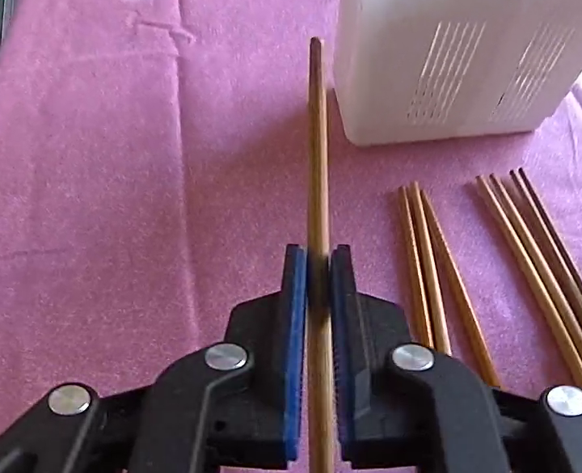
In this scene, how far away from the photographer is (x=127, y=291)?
0.232m

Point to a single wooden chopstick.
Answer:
[318, 134]

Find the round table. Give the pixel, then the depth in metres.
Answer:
(127, 175), 0.260 metres

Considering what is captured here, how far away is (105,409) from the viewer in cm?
7.5

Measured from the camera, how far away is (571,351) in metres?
0.218

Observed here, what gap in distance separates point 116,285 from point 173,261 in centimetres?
3.1

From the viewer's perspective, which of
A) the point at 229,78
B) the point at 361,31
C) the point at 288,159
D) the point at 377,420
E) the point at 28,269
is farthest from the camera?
the point at 229,78

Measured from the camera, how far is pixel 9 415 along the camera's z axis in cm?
20.1

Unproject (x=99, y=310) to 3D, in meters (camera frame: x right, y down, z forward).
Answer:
(-0.092, 0.038, 0.227)

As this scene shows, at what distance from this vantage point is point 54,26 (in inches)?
12.24

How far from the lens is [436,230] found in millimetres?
249

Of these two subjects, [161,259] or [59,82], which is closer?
[161,259]

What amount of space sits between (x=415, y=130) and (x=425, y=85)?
0.131ft

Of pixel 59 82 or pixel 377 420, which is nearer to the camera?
pixel 377 420

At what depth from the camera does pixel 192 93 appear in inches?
11.28

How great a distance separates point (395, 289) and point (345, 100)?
100 mm

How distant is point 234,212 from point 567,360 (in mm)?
187

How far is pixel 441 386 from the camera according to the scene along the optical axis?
7.6 cm

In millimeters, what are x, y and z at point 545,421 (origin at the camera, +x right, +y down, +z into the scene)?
(38, 30, 66)
